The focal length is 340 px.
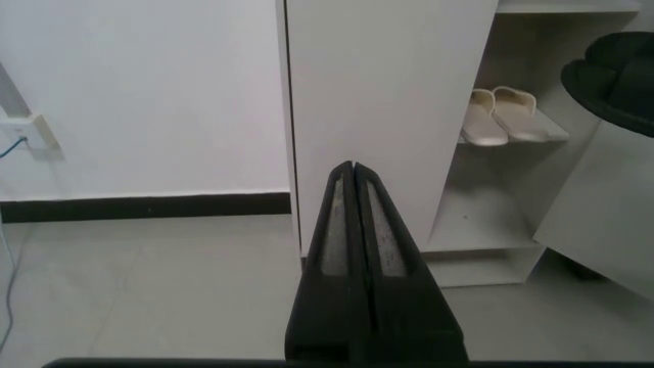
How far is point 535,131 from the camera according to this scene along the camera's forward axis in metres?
0.58

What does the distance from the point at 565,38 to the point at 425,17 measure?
396 millimetres

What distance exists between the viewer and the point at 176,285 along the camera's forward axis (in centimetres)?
79.2

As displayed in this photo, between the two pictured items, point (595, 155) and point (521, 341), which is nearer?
point (595, 155)

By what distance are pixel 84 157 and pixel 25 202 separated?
0.814 ft

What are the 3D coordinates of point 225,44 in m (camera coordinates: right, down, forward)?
(-0.200, -0.288, 0.669)

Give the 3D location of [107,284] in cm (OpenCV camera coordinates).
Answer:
(-51.7, 22.7, 79.4)

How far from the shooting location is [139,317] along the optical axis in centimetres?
73.6

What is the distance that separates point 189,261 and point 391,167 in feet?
1.92

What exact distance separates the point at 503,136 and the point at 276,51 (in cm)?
45.6

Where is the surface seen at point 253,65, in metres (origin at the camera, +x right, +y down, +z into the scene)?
(-0.149, -0.255, 0.699)

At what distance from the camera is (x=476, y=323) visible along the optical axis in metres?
0.73

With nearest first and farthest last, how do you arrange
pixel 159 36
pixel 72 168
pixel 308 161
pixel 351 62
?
1. pixel 351 62
2. pixel 308 161
3. pixel 159 36
4. pixel 72 168

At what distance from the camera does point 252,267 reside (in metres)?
0.83

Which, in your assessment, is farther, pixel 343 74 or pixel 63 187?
pixel 63 187

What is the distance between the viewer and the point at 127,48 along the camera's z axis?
0.66 m

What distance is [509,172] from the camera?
0.80 m

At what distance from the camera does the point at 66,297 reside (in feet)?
2.53

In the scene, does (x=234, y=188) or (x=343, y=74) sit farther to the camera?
(x=234, y=188)

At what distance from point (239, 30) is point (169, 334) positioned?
64.2 centimetres

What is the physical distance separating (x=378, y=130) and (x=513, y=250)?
527 mm

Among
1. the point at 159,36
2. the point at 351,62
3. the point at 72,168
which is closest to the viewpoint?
the point at 351,62

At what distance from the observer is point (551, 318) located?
2.428 feet
